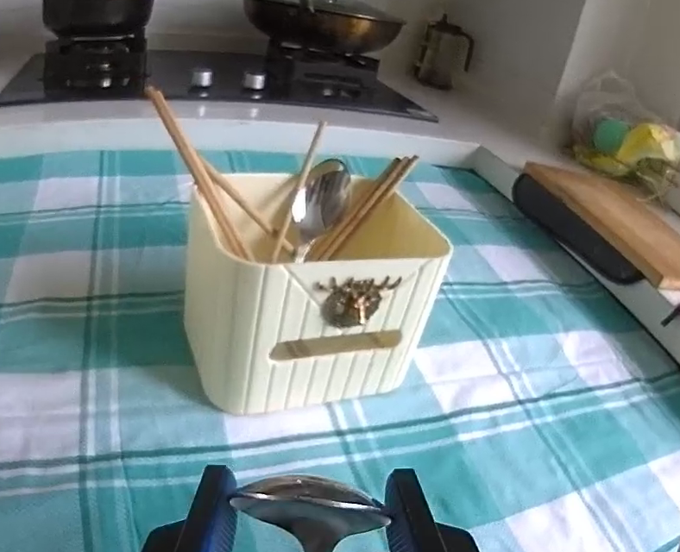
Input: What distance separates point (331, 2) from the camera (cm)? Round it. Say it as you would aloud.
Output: Ninety centimetres
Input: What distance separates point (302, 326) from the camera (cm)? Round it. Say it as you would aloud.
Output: Thirty-three centimetres
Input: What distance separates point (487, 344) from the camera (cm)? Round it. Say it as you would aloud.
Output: Fifty centimetres
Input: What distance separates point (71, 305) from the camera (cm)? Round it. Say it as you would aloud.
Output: Forty-two centimetres
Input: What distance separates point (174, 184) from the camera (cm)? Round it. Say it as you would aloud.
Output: Sixty-four centimetres
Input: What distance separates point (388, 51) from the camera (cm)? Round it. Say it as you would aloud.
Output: One hundred thirty-five centimetres
